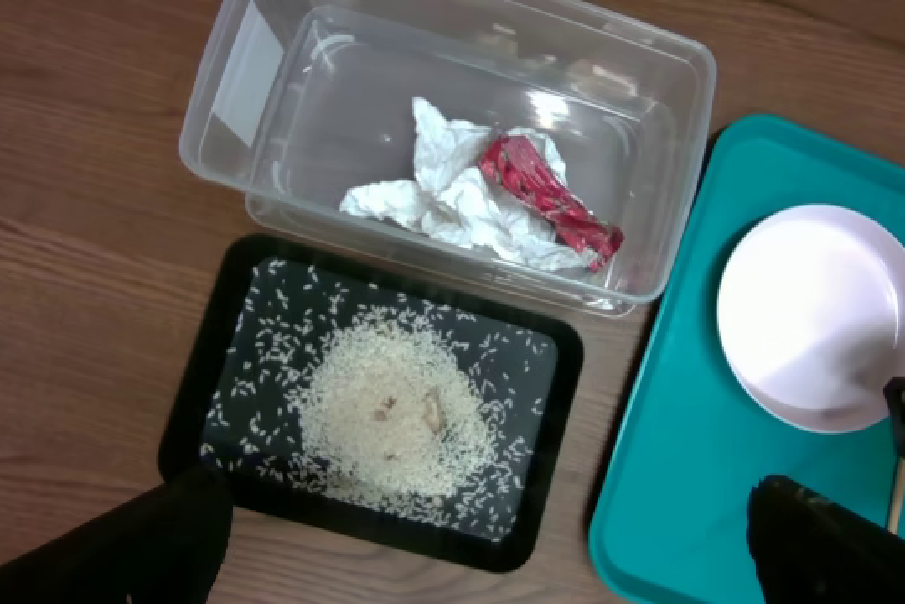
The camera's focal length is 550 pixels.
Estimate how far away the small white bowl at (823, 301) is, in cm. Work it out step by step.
Real span ≈ 18.2 cm
Edges: (754, 398), (892, 235)
Apparent span = √((892 − 754)² + (398 − 235)²) = 214 px
Distance from the camera = focal length × real span ÷ apparent span = 550 × 18.2 ÷ 214 = 46.8 cm
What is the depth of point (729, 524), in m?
0.44
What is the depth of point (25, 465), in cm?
39.8
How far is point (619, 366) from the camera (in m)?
0.45
